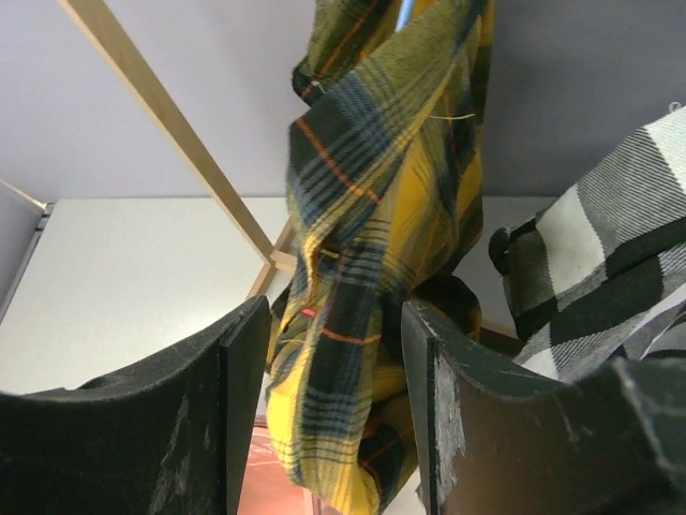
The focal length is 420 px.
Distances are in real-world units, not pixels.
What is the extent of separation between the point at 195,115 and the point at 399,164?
474 millimetres

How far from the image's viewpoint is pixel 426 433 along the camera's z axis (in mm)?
109

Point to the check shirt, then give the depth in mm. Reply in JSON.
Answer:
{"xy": [600, 247], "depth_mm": 173}

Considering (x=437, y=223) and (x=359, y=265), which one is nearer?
(x=359, y=265)

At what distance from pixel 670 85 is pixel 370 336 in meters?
0.49

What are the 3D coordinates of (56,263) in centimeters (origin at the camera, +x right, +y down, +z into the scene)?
(-52.0, 1.6, 73.5)

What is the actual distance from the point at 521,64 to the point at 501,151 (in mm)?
142

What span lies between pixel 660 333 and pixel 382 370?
13.2 cm

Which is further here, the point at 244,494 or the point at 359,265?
the point at 244,494

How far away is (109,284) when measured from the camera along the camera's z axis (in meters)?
0.70

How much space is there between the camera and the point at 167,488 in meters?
0.07

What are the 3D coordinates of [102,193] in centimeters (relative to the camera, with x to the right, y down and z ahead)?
(-45.7, -11.2, 76.7)

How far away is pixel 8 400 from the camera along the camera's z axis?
0.04 metres

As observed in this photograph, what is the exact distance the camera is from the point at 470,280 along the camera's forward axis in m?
0.61

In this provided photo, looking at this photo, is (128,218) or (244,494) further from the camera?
(128,218)

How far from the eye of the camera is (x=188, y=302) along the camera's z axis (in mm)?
662

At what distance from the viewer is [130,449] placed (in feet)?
0.19

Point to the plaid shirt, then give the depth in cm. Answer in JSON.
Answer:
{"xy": [364, 247], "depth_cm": 16.5}

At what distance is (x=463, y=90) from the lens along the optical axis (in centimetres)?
23.0
